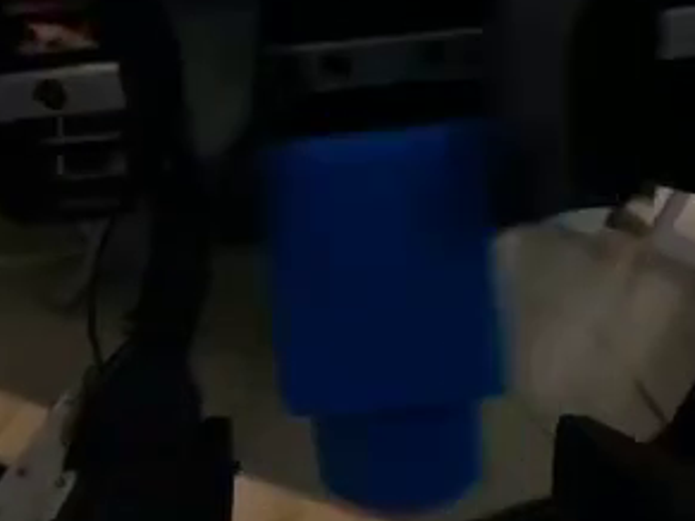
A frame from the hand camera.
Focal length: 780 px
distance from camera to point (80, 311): 257.5 cm
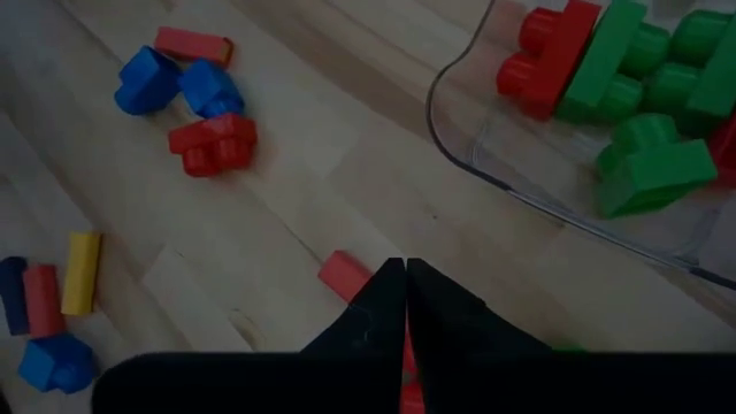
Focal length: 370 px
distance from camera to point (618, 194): 19.7 cm
